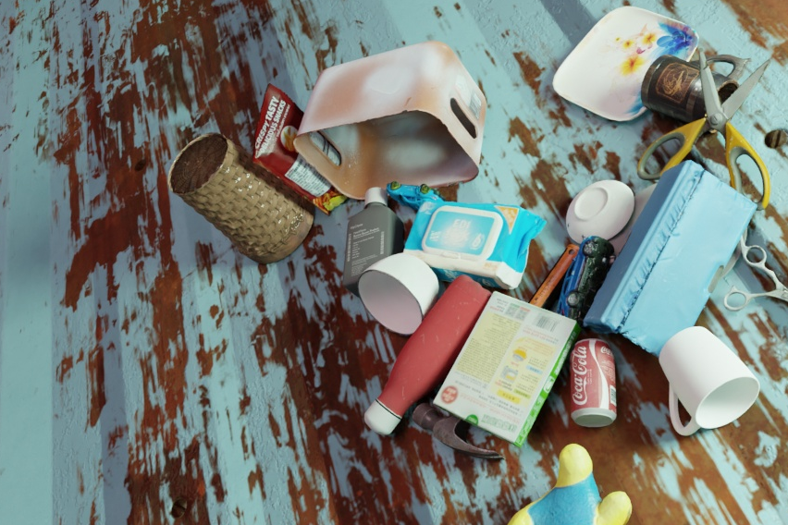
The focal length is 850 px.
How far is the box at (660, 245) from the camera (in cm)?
104.6
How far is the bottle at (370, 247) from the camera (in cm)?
131.9
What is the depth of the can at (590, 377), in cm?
102.3
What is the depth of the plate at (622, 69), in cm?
127.5
